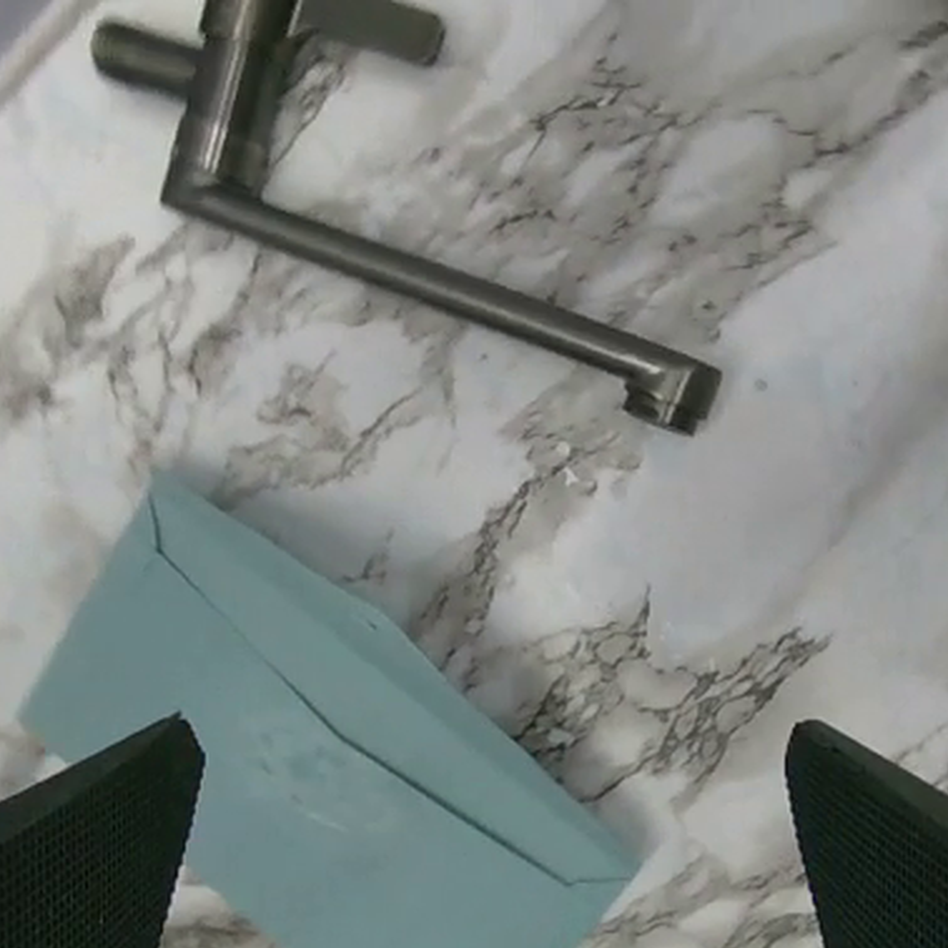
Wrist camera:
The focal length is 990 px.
L/R of the envelope at [384, 833] w.r.t. gripper	Left.
fingertips to the envelope at [384, 833] along approach axis	8.3 cm.
